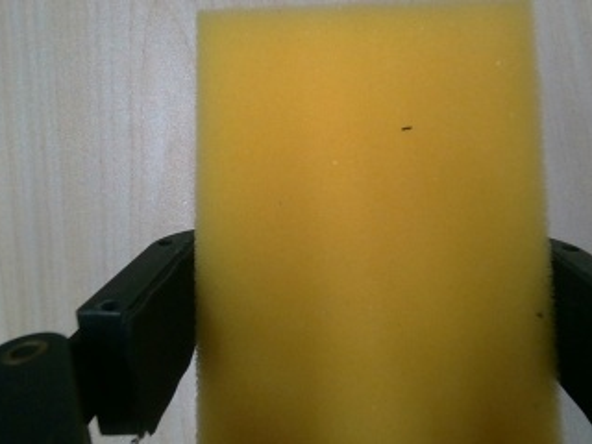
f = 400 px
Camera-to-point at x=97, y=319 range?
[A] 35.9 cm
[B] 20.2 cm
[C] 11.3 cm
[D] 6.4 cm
[D]
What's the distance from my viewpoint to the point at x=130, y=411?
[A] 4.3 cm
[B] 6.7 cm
[B]
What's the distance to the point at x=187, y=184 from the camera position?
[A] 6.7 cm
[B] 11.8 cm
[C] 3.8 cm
[B]
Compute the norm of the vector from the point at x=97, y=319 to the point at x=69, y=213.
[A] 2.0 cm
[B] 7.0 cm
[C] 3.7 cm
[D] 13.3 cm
[B]
